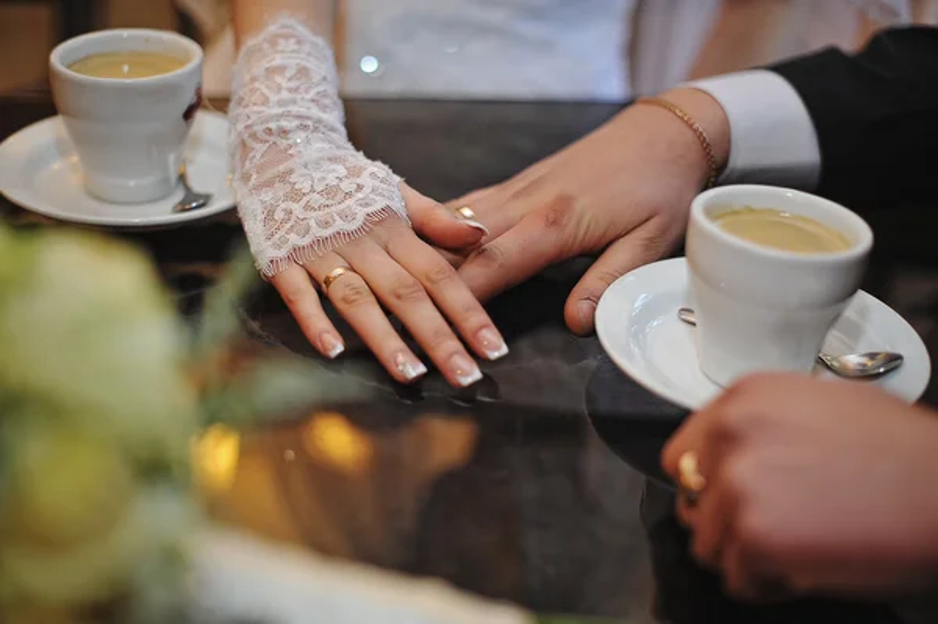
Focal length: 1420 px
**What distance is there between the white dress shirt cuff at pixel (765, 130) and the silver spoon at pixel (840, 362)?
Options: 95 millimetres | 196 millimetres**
196 millimetres

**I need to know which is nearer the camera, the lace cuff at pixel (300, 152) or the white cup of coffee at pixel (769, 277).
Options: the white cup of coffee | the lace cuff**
the white cup of coffee

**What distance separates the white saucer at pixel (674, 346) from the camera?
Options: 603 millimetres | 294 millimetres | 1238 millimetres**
603 millimetres

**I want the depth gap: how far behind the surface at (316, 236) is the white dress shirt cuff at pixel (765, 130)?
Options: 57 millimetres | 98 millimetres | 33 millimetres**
98 millimetres

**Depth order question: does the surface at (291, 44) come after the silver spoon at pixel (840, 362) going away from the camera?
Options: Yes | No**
Yes

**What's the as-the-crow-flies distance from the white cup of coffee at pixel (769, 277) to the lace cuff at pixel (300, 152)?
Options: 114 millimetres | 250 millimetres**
250 millimetres

